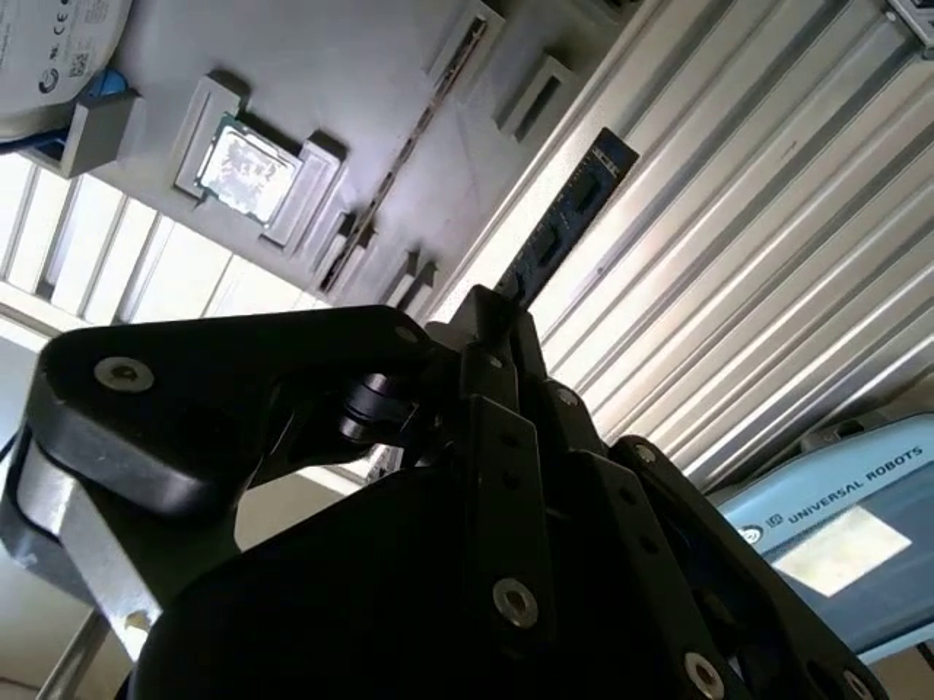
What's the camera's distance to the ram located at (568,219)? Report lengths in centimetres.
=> about 14.0 cm
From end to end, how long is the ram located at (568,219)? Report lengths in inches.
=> about 1.8 in
